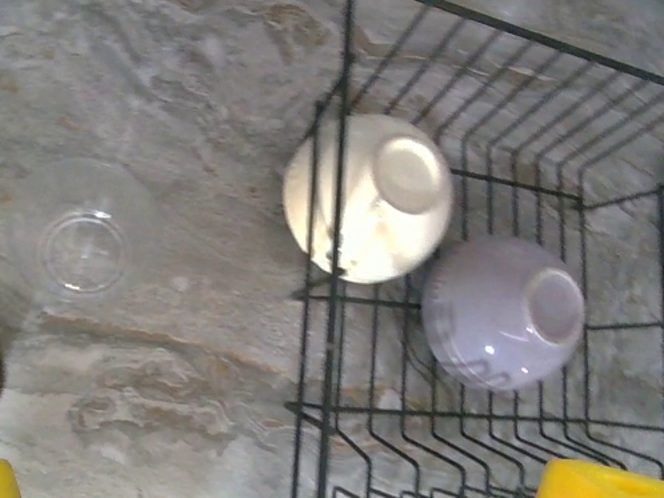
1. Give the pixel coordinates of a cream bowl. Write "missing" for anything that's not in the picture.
(370, 199)
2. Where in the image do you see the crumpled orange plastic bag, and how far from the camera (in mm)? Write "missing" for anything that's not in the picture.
missing
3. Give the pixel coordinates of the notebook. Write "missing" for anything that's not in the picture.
missing
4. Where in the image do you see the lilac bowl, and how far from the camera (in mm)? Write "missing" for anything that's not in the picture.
(503, 309), 332 millimetres
